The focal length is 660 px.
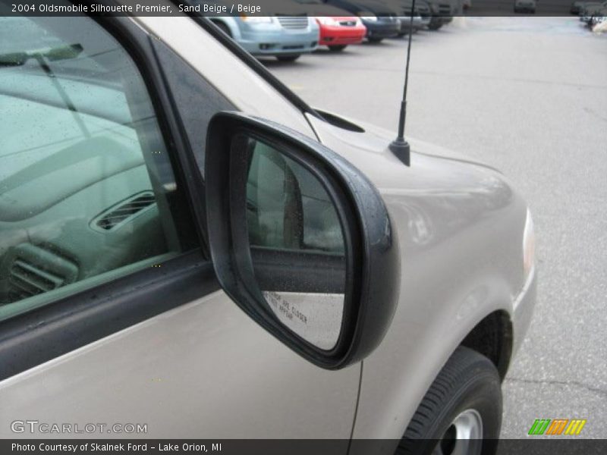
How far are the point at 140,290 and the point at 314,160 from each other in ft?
1.37

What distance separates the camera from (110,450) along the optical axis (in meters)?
1.13

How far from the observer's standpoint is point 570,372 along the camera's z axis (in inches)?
129

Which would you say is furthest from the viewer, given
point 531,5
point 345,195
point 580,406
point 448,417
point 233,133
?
point 531,5

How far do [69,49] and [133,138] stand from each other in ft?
0.65

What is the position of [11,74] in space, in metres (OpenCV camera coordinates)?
(-0.55, -0.29, 1.24)

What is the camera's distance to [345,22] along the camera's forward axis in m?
14.4

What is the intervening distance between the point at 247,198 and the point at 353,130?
0.85m

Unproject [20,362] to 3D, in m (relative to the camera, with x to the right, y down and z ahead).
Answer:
(-0.44, 0.21, 1.03)

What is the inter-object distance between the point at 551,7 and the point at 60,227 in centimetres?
2840

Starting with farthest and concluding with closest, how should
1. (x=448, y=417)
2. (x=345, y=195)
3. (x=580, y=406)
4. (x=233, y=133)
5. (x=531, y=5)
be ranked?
1. (x=531, y=5)
2. (x=580, y=406)
3. (x=448, y=417)
4. (x=233, y=133)
5. (x=345, y=195)

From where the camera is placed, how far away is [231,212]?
4.01 feet

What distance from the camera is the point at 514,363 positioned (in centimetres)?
333

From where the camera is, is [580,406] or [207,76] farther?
[580,406]

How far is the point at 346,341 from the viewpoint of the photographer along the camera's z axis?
106cm

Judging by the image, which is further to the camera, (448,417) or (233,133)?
(448,417)

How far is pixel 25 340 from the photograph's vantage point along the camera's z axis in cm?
105

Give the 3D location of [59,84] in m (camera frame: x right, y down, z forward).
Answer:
(-0.47, -0.27, 1.27)

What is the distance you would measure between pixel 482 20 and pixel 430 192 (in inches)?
1227

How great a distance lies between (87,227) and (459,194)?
1.06m

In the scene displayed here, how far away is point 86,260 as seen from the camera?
4.04ft

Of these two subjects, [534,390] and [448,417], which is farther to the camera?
[534,390]

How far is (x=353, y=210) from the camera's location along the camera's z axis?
3.23ft
